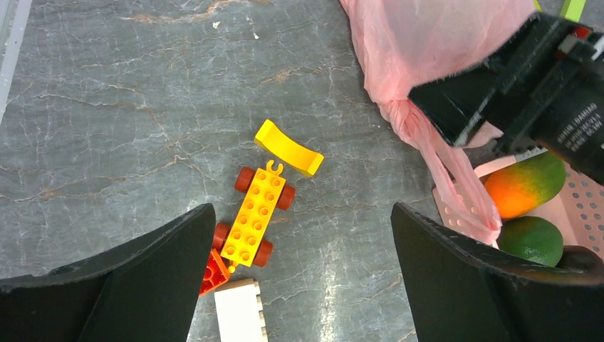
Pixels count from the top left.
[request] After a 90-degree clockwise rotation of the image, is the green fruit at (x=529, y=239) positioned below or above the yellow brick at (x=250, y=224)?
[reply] below
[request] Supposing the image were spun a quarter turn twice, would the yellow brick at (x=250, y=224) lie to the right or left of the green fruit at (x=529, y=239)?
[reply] right
